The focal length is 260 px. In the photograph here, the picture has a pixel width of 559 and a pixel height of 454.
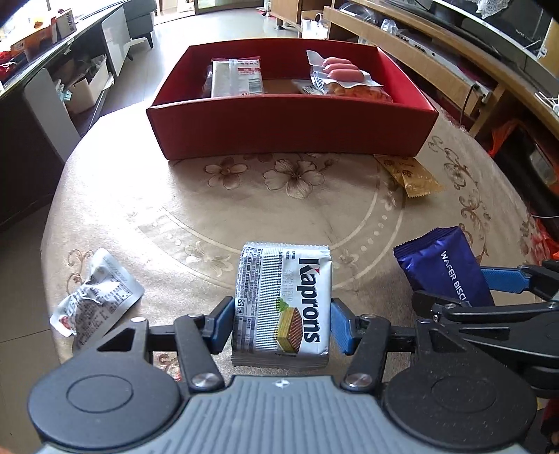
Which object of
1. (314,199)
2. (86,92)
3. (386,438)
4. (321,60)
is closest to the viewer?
(386,438)

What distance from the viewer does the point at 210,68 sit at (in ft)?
0.86

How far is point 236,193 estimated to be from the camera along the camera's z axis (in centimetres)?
22.7

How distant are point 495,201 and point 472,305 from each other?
0.617 ft

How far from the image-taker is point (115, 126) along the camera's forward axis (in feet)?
0.91

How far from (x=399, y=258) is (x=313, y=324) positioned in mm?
79

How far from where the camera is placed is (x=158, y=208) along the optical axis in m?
0.22

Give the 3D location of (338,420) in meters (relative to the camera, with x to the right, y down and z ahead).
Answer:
(0.012, 0.039, 0.046)

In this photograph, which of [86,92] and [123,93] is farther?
[123,93]

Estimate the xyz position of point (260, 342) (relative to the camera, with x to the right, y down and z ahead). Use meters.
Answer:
(-0.012, 0.054, 0.132)

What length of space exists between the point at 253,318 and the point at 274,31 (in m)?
1.75

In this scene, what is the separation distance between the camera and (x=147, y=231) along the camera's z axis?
206mm

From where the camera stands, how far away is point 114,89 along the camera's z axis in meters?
0.84

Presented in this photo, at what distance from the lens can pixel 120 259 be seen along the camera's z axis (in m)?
0.19

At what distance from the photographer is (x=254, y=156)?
248 mm

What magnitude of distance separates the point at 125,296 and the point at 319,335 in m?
0.15

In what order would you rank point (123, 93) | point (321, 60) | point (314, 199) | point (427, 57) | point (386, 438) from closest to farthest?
point (386, 438) < point (314, 199) < point (321, 60) < point (427, 57) < point (123, 93)

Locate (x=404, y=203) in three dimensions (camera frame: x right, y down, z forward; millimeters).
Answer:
(119, -38, 233)

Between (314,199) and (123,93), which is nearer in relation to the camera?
(314,199)

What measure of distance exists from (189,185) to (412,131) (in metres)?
0.23

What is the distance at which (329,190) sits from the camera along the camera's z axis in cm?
23.4

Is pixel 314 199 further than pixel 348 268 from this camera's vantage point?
Yes

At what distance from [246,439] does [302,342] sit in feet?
0.31
